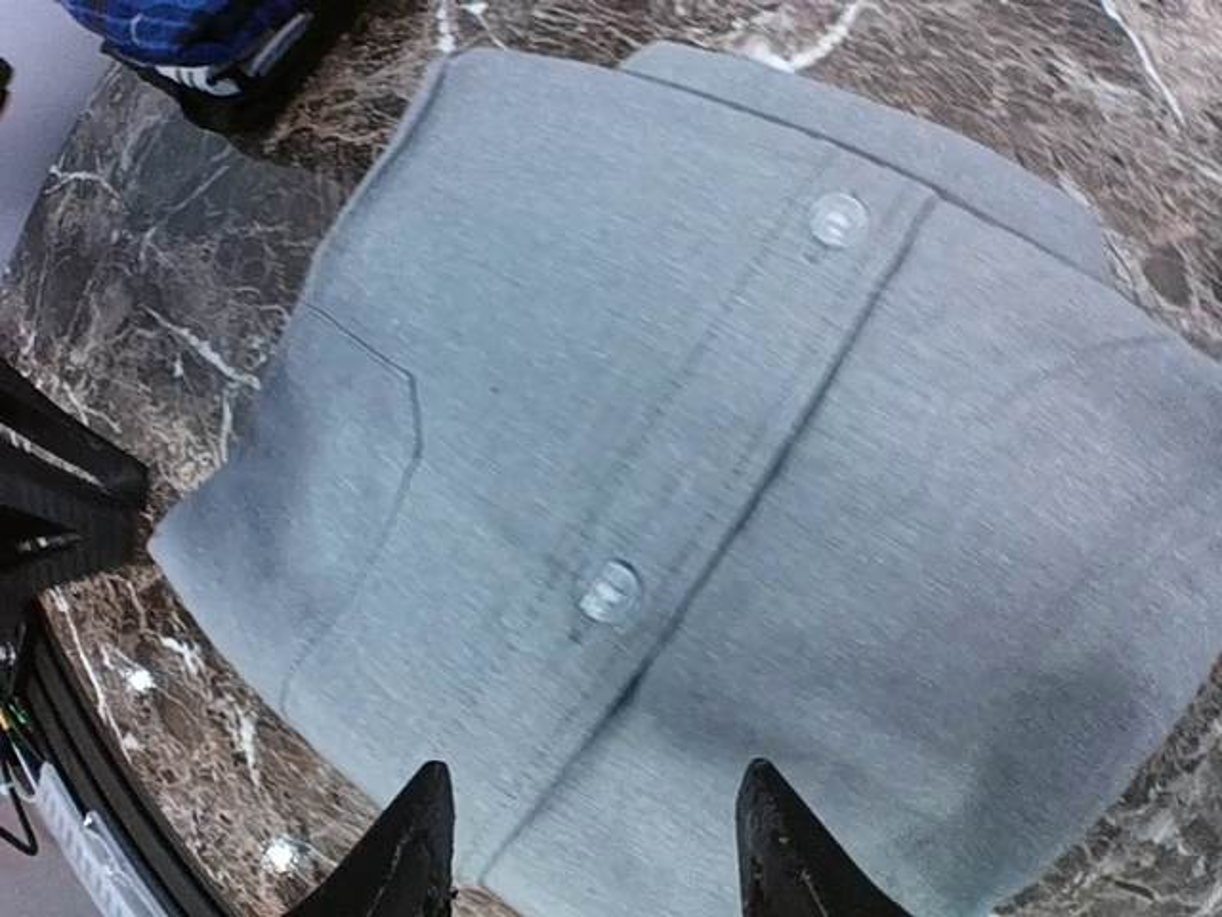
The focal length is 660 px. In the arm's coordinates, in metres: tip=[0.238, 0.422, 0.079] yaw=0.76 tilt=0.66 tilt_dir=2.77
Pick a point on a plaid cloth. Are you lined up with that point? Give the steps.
Plaid cloth: pixel (149, 33)
Going straight down, the gripper lands at: (645, 738)
Offset right in the image ≈ -0.186 m
Offset up in the image ≈ 0.234 m
Image right, in the arm's axes = (cos(yaw), sin(yaw)) = (cos(0.76), sin(0.76)) = (0.725, 0.689)
Image up, in the arm's axes = (-sin(yaw), cos(yaw)) = (-0.689, 0.725)
Move = offset right * image right + offset up * image up = -0.186 * (0.725, 0.689) + 0.234 * (-0.689, 0.725) = (-0.296, 0.041) m
Goal = tip + move = (0.238, 0.422) + (-0.296, 0.041) = (-0.058, 0.463) m
Length of the move = sqrt((-0.296)^2 + 0.041^2) = 0.299 m
Lined up (within 0.02 m)? 0.299 >= 0.02, so no
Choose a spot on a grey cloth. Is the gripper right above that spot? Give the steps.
Grey cloth: pixel (898, 472)
Going straight down, the gripper lands at: (645, 738)
Offset right in the image ≈ 0.050 m
Offset up in the image ≈ 0.051 m
Image right, in the arm's axes = (cos(yaw), sin(yaw)) = (cos(0.76), sin(0.76)) = (0.725, 0.689)
Image up, in the arm's axes = (-sin(yaw), cos(yaw)) = (-0.689, 0.725)
Move = offset right * image right + offset up * image up = 0.050 * (0.725, 0.689) + 0.051 * (-0.689, 0.725) = (0.001, 0.071) m
Goal = tip + move = (0.238, 0.422) + (0.001, 0.071) = (0.239, 0.493) m
Length of the move = sqrt(0.001^2 + 0.071^2) = 0.071 m
Lined up (within 0.02 m)? 0.071 >= 0.02, so no
